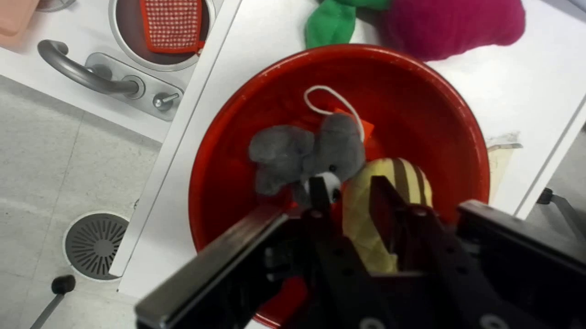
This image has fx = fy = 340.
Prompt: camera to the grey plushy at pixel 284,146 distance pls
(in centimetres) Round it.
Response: Roughly 17 cm from the viewpoint.

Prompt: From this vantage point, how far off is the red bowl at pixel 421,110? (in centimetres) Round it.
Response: It's 18 cm away.

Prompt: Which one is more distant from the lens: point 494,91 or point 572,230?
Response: I'd go with point 572,230.

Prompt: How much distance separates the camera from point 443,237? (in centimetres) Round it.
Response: Point 443,237 sits about 10 cm away.

